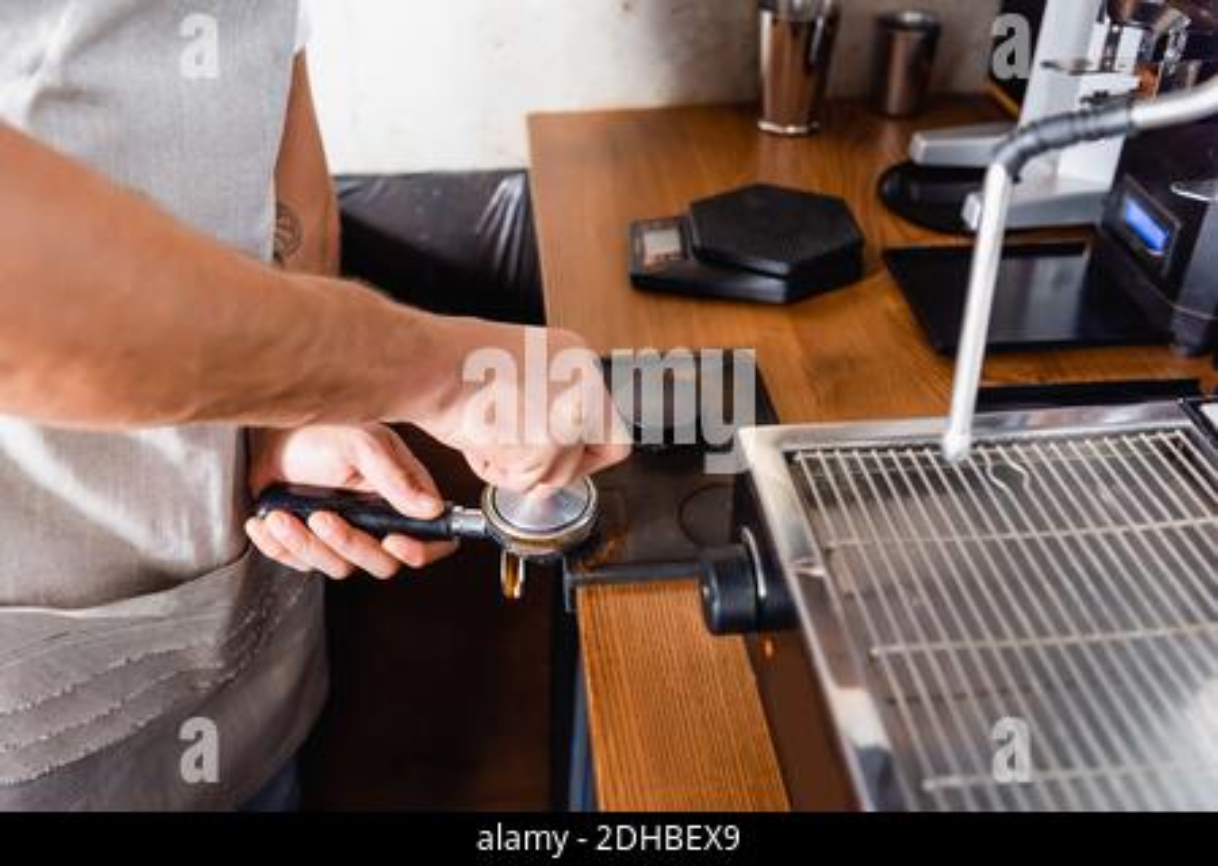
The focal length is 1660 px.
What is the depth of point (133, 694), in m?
1.122
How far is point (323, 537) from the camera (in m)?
1.116
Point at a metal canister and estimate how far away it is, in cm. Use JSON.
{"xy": [905, 60], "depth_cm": 151.8}
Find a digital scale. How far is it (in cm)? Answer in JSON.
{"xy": [751, 247], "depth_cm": 125.4}
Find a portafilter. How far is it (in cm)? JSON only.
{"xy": [485, 523], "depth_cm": 103.5}
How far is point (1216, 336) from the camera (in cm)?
116.1
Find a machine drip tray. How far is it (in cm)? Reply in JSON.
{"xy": [1021, 299], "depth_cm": 123.5}
